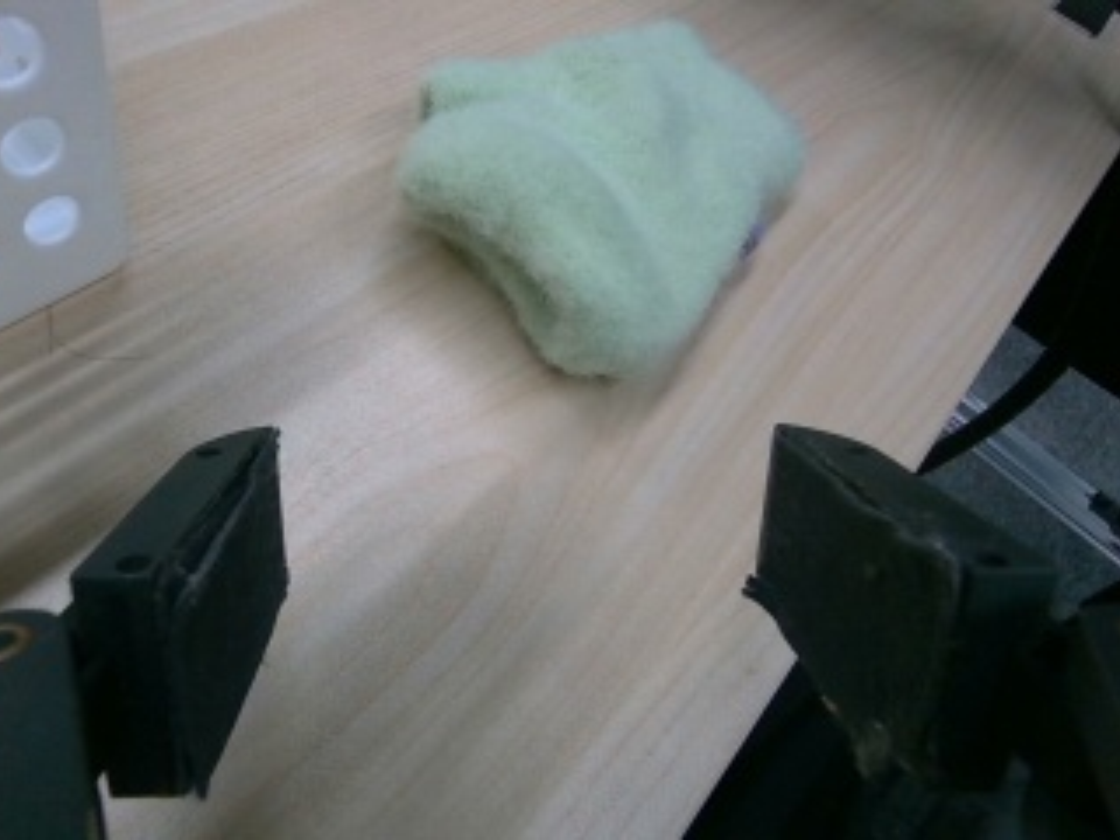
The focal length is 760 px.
The span of the green cloth at 603,166 from edge to edge is three inches.
